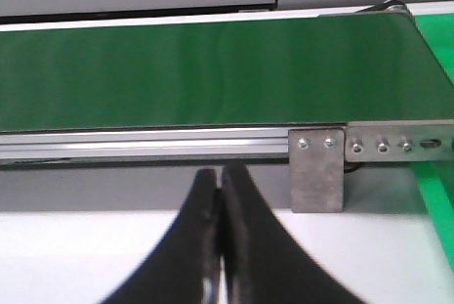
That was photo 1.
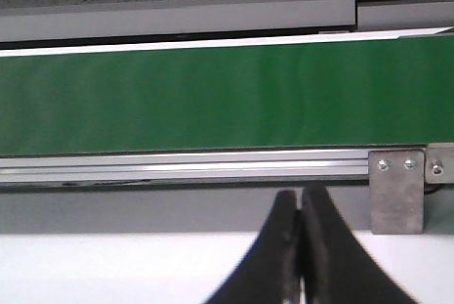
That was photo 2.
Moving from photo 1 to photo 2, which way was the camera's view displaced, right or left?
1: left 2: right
1

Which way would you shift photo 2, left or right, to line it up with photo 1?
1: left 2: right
1

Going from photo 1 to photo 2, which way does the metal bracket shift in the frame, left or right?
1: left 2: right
2

